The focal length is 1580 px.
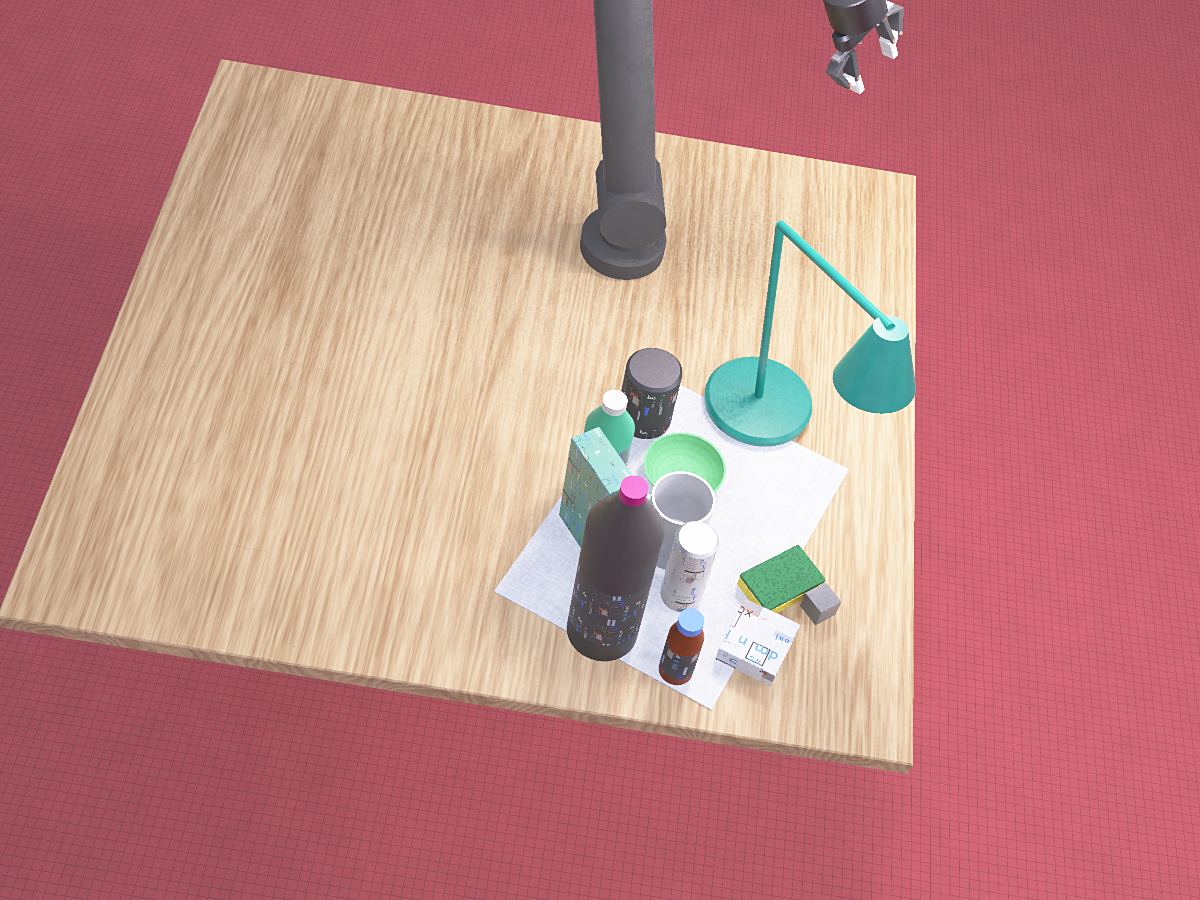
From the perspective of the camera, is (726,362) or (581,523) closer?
(581,523)

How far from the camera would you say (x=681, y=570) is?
1.883m

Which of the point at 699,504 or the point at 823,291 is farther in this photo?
the point at 823,291

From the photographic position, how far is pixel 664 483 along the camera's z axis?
6.425ft

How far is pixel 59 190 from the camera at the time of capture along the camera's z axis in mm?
3080

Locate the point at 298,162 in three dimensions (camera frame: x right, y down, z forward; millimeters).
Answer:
(-446, -425, 2338)

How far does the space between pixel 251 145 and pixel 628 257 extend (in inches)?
23.36

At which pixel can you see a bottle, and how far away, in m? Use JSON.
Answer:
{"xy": [615, 572], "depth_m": 1.742}

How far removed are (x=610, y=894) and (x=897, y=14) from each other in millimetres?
1329

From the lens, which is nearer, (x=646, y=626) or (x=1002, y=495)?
(x=646, y=626)

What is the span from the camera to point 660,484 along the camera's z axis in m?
1.951

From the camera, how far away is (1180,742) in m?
2.640

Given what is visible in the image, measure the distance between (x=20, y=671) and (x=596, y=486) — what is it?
1.137 m

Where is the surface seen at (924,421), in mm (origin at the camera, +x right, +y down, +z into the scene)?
(612, -54, 2981)

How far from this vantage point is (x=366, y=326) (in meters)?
2.172

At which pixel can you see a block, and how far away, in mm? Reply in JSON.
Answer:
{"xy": [820, 603], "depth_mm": 1954}

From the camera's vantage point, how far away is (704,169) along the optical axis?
7.951ft

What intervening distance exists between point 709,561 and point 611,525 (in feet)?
0.671

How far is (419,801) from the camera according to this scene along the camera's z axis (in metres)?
2.434
